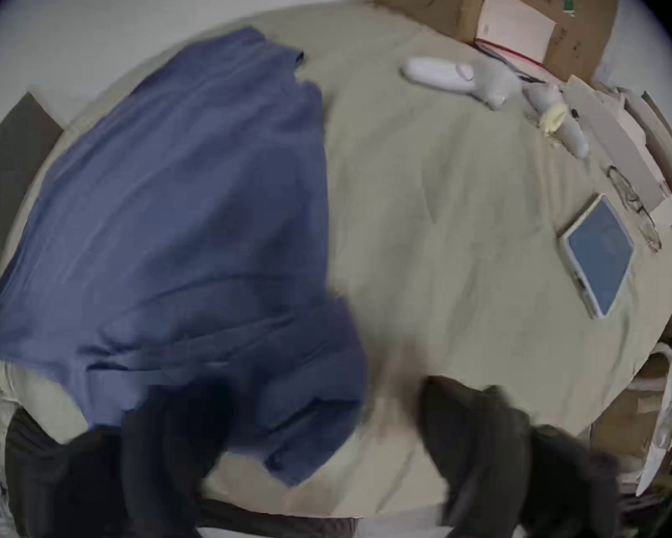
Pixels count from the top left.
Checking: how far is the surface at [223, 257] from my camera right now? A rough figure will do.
12cm.
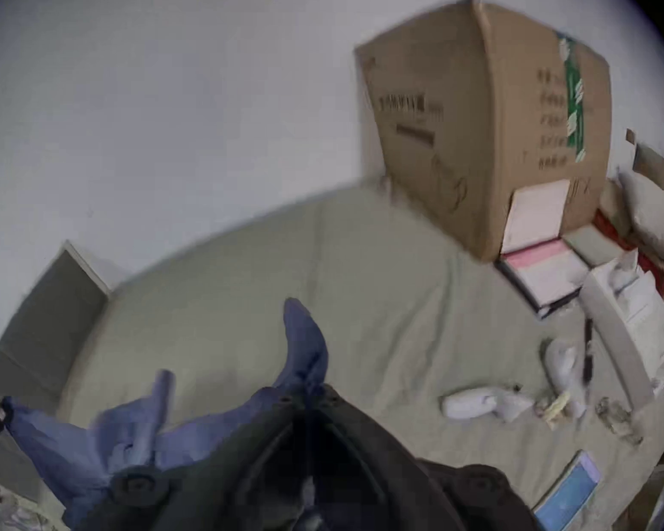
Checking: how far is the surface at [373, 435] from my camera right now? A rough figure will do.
7cm.
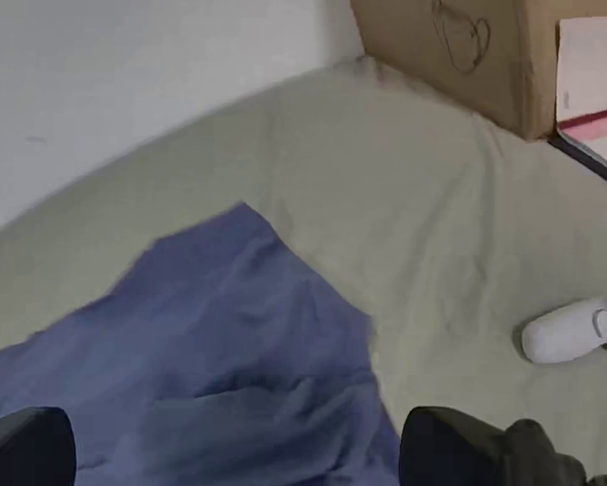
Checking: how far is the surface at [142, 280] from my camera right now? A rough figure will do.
42cm.
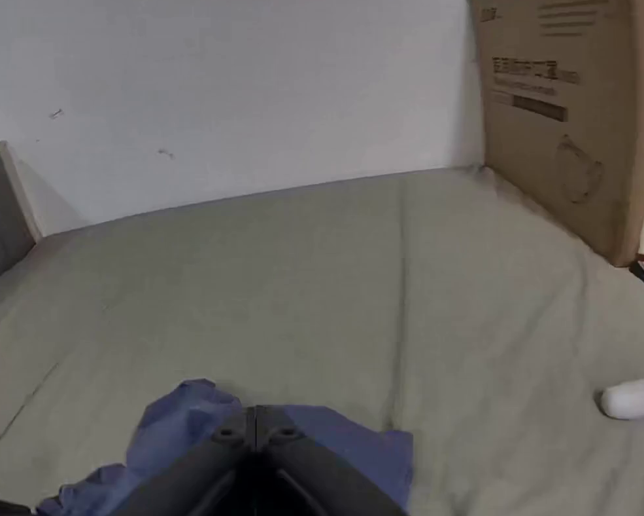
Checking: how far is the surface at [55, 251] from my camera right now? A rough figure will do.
89cm.
